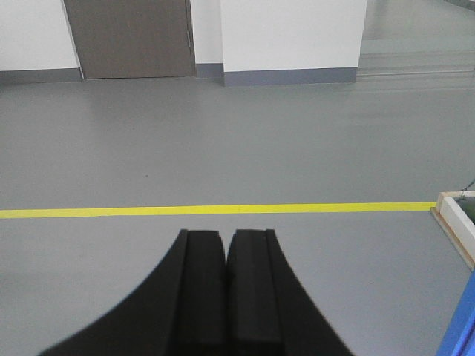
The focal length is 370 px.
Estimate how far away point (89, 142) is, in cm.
206.9
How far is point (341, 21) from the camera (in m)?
2.445
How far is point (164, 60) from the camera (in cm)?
286.8
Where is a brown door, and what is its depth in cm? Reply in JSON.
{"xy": [130, 37], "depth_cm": 278.7}
